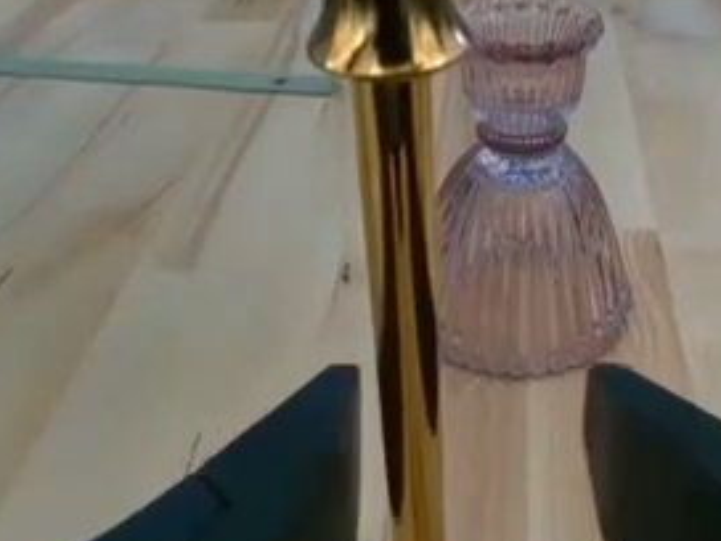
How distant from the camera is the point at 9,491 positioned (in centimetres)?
22.7

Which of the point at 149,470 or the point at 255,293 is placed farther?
the point at 255,293

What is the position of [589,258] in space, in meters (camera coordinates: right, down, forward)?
(0.064, -0.003, 0.238)

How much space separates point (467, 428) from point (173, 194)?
164mm

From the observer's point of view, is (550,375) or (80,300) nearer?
(550,375)

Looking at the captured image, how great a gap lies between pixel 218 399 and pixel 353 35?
19.2cm

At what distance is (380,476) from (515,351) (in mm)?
52

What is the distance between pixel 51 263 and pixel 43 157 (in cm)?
8.3

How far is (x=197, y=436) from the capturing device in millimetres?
236

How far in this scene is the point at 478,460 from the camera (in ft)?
0.720

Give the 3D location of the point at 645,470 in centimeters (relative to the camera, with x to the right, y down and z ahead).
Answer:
(2.9, 2.0, 8.5)

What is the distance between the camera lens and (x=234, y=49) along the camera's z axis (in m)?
0.447

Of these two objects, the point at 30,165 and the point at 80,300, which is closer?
the point at 80,300

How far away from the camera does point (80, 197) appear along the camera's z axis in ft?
1.124

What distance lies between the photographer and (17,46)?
0.475 metres

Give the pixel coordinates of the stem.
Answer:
(396,253)

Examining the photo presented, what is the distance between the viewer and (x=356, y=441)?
0.308 ft

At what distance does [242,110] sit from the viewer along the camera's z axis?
39.0 cm
